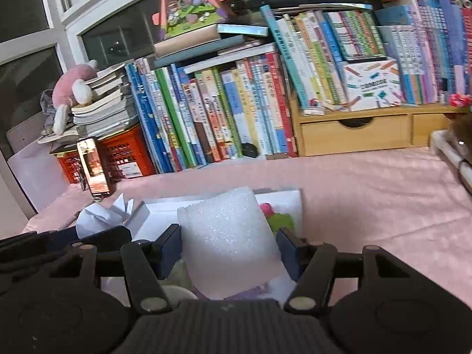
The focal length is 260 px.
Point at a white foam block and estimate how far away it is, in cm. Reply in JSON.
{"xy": [230, 251], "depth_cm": 13.0}
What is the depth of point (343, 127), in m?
0.465
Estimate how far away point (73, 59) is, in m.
0.775
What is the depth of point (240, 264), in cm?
12.7
